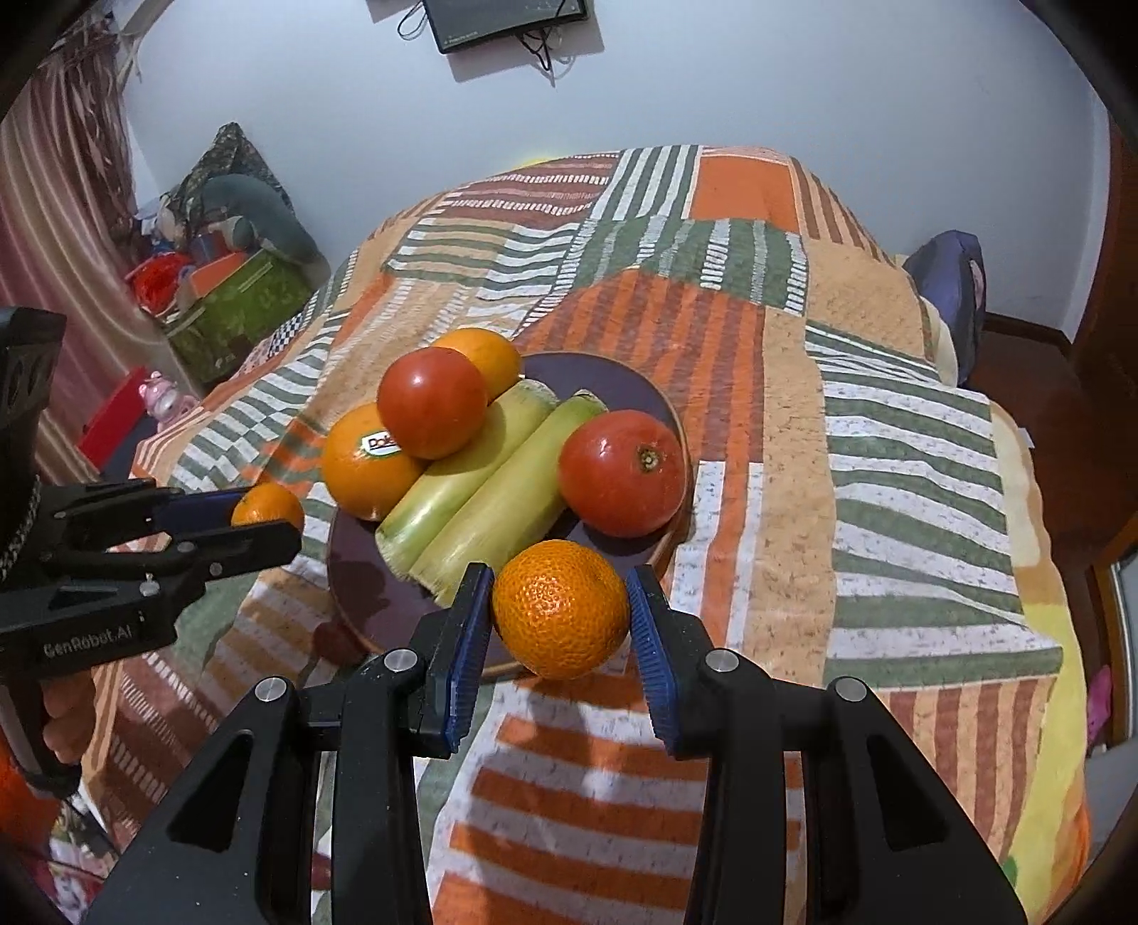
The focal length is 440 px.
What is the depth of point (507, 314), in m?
0.348
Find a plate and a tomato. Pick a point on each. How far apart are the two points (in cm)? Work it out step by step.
Plate: pixel (381, 608), depth: about 19.0 cm
Tomato: pixel (622, 467), depth: about 14.7 cm
Offset in the image plane: about 12.4 cm
Depth offset = 19.0 - 14.7 = 4.3 cm
Total distance = sqrt(offset in the image plane^2 + depth offset^2) = sqrt(12.4^2 + 4.3^2) = 13.1 cm
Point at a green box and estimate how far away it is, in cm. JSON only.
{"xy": [267, 290], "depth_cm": 120.6}
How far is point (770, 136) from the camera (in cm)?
80.6
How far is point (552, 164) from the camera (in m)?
0.474
